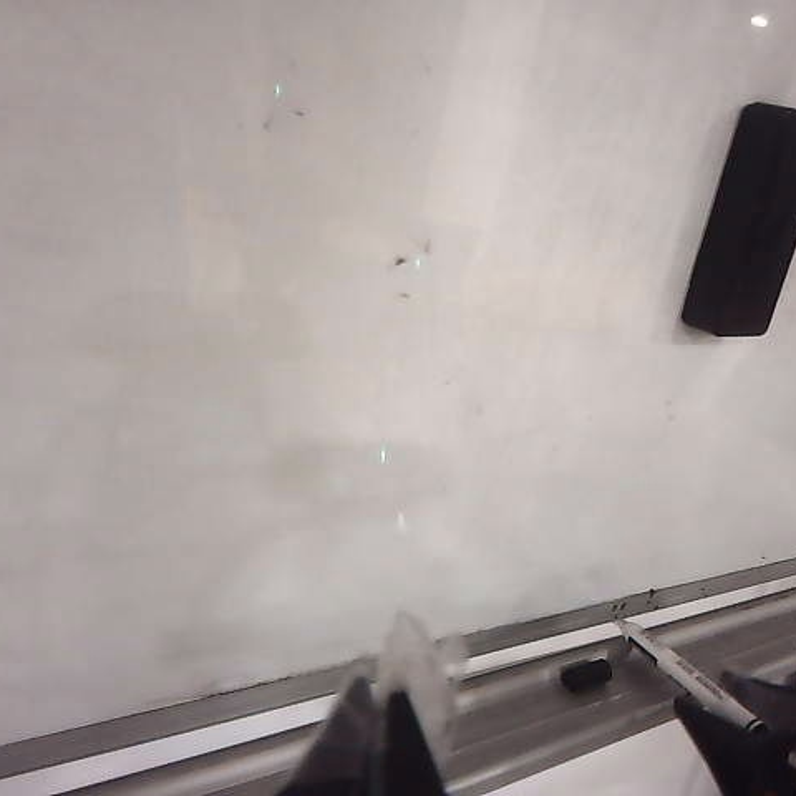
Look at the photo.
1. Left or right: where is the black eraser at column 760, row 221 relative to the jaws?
Right
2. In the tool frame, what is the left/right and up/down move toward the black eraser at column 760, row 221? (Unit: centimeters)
Right 17.6 centimetres, down 3.5 centimetres
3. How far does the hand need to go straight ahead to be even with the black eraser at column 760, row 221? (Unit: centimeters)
34.4 centimetres
